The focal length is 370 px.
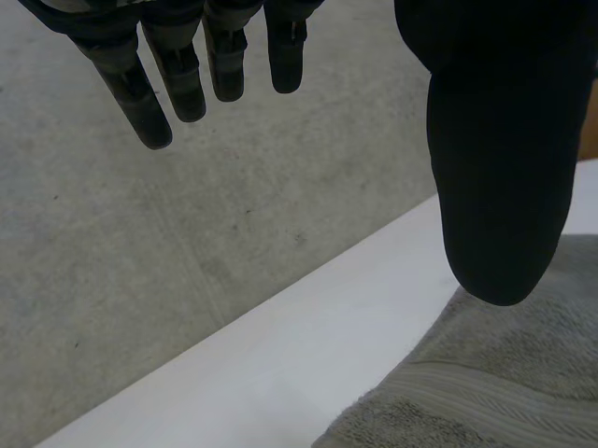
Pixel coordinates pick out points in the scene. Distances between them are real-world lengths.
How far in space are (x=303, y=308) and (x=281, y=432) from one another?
263 millimetres

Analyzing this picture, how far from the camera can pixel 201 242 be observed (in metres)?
0.657

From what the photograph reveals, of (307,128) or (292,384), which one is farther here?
(307,128)

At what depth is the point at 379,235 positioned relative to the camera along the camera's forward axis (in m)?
0.803

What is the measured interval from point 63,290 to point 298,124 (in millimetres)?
519

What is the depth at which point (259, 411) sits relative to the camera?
15.29 inches

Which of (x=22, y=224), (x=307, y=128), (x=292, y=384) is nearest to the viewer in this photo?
(x=292, y=384)

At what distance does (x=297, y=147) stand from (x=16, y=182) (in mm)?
481

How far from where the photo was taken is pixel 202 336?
64.5 centimetres

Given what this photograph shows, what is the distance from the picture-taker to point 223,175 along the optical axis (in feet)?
2.245

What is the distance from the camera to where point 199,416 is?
42.2 cm

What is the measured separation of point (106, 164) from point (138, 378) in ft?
1.158

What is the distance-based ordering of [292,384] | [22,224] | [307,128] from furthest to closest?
[307,128]
[22,224]
[292,384]

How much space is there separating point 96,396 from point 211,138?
18.43 inches

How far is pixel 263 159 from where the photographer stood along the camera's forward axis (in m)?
0.723

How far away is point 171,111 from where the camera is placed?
0.646 meters

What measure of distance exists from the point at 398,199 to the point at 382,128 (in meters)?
0.173

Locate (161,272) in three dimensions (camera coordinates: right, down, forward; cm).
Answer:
(-23.6, 7.7, 62.3)

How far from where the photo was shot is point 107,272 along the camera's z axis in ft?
1.921

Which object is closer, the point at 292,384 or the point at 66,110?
the point at 292,384

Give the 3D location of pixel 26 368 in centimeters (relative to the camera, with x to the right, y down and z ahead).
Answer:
(-39.8, 20.6, 52.9)

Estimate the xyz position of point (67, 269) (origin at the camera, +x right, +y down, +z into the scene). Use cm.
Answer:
(-35.8, 6.5, 56.0)

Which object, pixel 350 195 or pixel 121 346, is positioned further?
pixel 350 195
